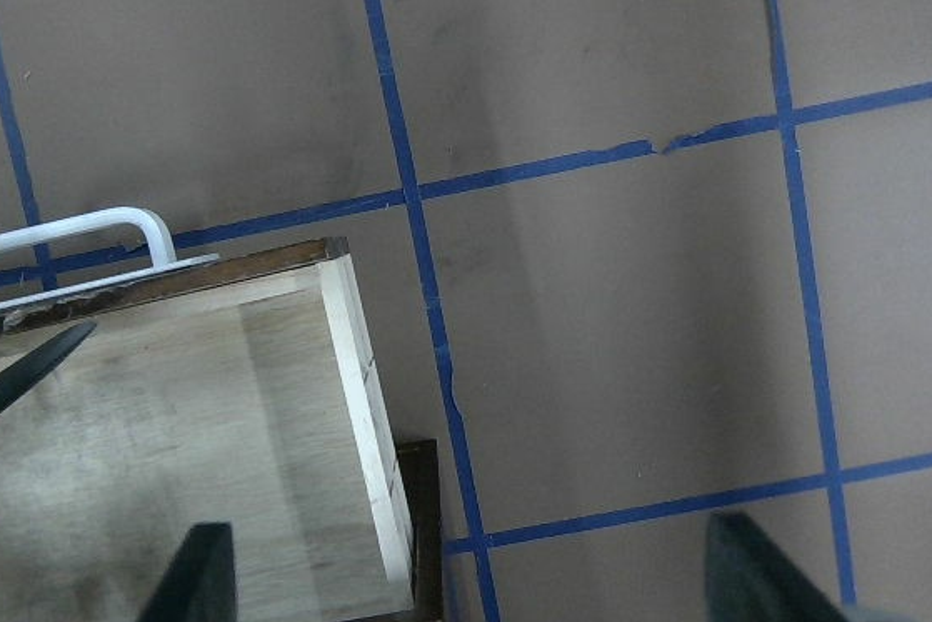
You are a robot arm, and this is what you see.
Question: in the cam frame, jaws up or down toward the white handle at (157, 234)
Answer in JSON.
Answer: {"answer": "up"}

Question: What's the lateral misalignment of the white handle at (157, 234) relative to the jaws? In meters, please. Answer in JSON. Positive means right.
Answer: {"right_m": -0.127}

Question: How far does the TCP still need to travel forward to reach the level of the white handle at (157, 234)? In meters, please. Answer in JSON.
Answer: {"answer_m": 0.199}

